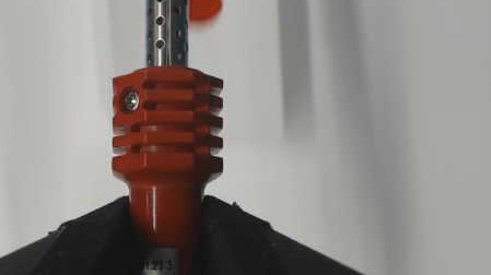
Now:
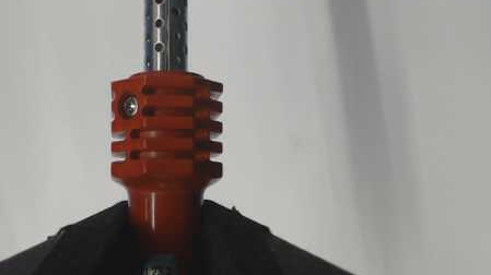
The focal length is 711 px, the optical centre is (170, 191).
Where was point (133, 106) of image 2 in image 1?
moved
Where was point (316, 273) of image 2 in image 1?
on the gripper
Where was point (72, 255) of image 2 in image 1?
on the gripper
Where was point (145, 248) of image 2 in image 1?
moved
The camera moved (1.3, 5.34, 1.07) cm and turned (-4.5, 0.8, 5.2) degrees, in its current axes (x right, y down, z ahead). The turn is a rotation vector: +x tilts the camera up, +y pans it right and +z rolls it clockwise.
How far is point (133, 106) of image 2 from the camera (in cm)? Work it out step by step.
Match in image 1: it moved, so can't triangulate
Depth ~ 15.3 cm
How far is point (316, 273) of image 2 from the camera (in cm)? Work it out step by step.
Match in image 1: it moves with the camera, so can't triangulate
Depth ~ 9.8 cm
